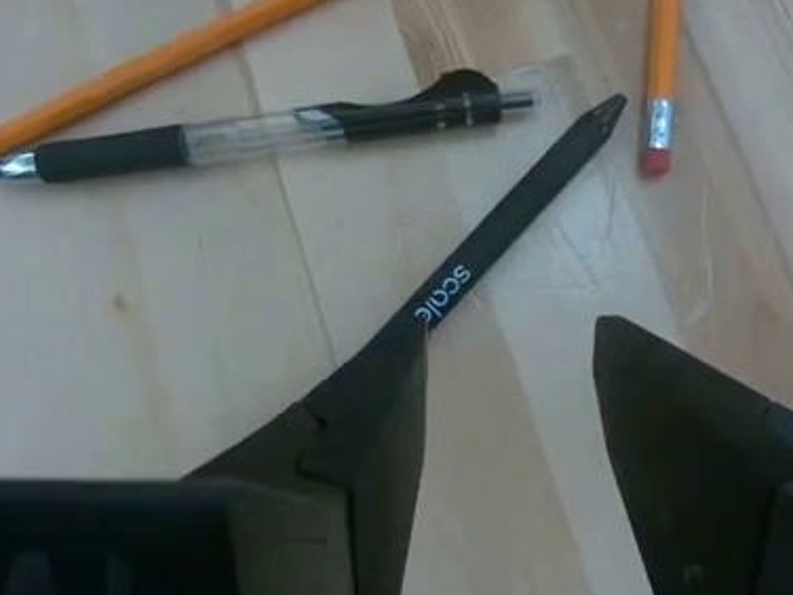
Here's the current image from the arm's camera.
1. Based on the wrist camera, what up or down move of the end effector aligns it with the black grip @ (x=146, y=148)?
Up by 0.5 inches.
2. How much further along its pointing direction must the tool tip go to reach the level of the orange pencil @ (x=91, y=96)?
3.4 inches.
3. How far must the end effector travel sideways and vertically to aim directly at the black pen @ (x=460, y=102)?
Left by 0.3 inches, up by 0.9 inches.
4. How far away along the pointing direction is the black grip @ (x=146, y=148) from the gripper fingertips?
3.0 inches.
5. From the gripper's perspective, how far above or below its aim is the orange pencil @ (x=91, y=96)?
Up by 0.9 inches.
